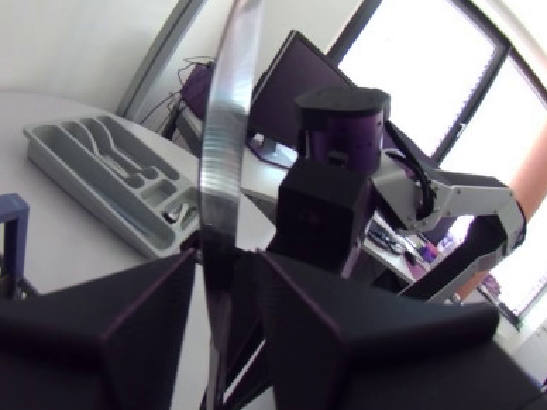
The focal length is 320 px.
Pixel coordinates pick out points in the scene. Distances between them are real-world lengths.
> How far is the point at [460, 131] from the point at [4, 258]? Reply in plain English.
My estimate is 276.0 cm.
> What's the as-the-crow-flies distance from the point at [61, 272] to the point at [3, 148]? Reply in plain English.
~30.0 cm
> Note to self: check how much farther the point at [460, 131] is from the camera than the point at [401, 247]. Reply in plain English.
About 52.4 cm further away.
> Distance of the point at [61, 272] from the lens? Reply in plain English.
Roughly 35.9 cm.
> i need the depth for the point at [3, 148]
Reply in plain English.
43.1 cm, roughly.
